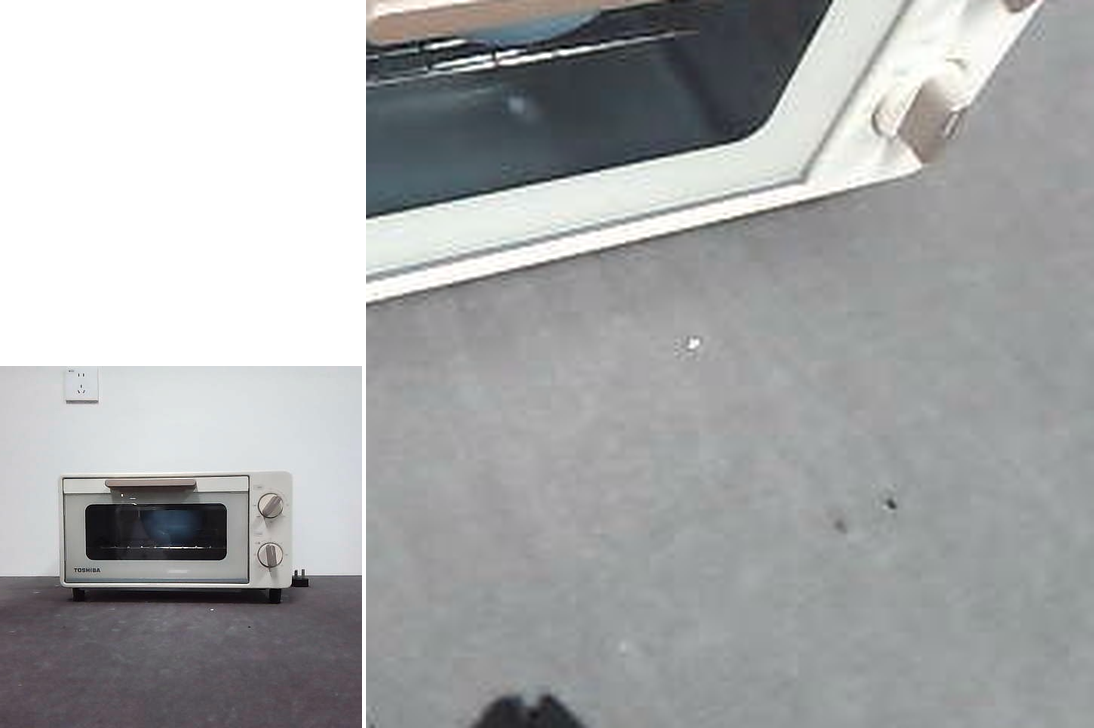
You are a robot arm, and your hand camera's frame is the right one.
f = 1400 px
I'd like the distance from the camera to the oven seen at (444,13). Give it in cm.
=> 33.5 cm.
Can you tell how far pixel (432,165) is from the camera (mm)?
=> 437 mm.
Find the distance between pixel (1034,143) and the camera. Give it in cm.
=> 68.4 cm.
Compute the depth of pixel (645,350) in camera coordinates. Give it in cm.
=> 54.3 cm.
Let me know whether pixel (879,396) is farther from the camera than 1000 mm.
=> No.
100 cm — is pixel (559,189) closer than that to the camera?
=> Yes.
